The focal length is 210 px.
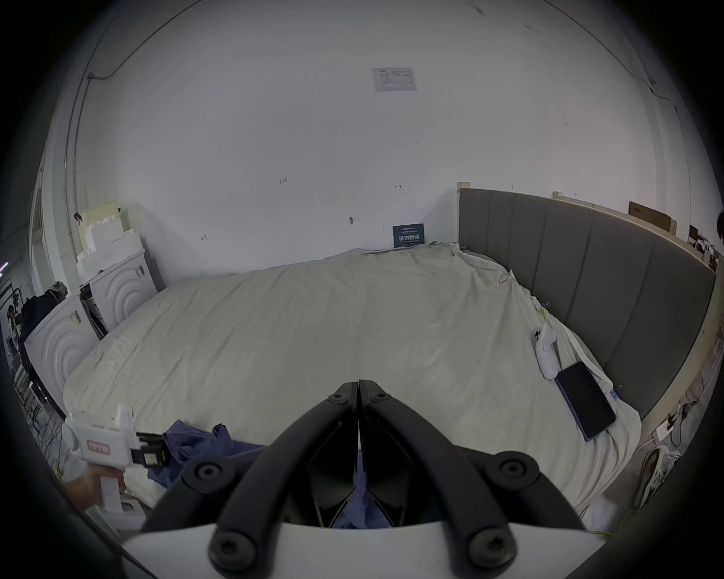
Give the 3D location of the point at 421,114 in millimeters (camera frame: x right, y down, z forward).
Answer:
(317, -940, 866)

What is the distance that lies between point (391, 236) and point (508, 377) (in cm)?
97.7

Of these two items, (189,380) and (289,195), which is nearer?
(189,380)

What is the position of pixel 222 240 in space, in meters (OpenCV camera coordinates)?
(-0.891, -0.316, 1.160)

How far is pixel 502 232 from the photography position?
64.3cm

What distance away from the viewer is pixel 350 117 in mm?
882

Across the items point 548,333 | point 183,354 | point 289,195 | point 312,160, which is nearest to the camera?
point 548,333

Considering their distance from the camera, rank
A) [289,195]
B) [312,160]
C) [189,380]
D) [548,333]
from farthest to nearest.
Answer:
[289,195]
[312,160]
[189,380]
[548,333]

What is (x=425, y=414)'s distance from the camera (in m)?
0.32

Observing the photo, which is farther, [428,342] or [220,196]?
[220,196]

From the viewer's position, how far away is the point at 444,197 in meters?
1.08

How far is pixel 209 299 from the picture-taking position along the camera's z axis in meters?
0.85

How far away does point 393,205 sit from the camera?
1103mm

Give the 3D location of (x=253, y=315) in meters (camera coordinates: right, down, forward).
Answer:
(-0.367, 0.086, 0.665)

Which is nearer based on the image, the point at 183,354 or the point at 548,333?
the point at 548,333

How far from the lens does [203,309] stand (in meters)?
0.75

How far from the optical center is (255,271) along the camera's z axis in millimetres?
1109

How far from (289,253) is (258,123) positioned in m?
0.80

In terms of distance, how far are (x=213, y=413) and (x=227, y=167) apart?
125.9 cm

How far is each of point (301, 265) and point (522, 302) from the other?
981 mm

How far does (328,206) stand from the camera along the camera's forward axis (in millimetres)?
1100

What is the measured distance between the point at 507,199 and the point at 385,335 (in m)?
0.61

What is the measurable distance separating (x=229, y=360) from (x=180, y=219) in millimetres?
1276
